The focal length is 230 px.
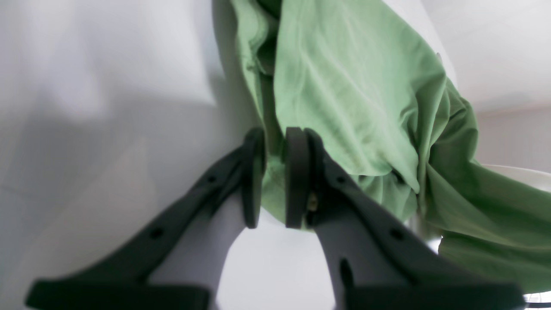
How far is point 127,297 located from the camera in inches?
1.58

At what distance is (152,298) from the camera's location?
0.040 m
